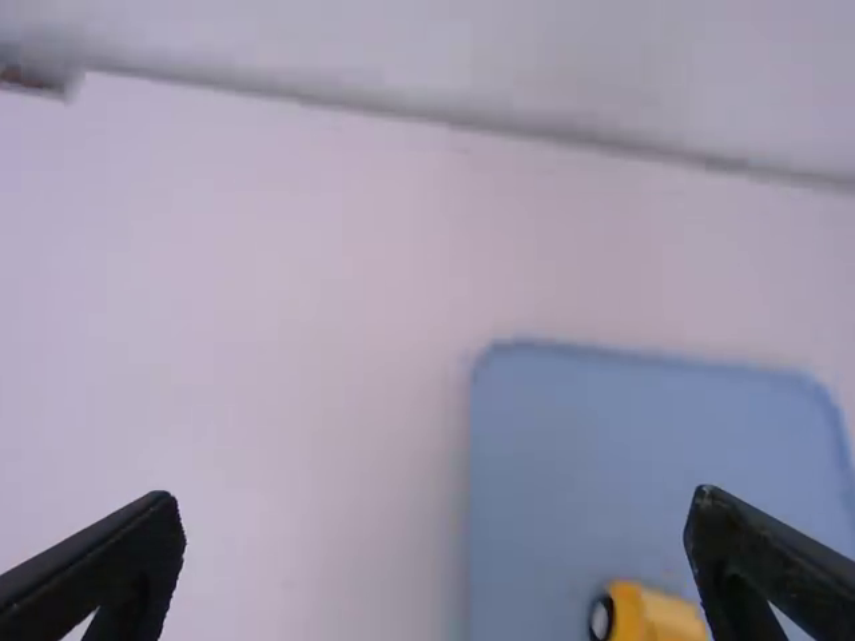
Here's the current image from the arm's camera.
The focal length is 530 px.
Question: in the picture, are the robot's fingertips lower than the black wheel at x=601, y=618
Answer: no

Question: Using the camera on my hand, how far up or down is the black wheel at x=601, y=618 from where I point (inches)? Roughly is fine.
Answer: down: 8

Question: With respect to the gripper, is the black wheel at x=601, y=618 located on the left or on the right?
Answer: right

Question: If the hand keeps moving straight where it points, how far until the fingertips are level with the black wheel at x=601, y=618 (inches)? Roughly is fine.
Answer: 5

